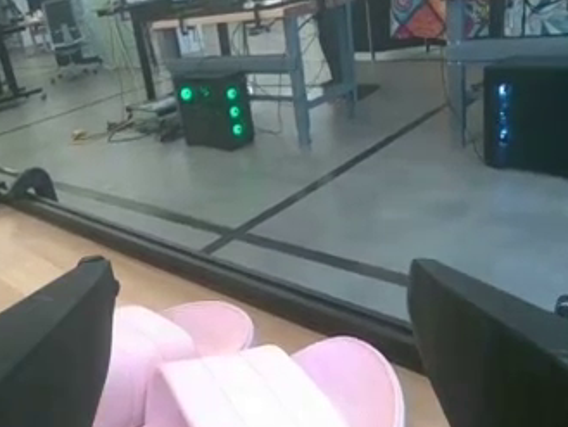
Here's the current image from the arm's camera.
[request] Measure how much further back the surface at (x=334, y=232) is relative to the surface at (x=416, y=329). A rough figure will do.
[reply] 2.3 m, approximately.
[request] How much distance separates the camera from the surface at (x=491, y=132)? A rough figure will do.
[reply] It's about 2.9 m away.
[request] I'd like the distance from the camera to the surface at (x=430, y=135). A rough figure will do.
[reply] It's 3.4 m away.
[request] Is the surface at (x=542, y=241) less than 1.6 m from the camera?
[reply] no
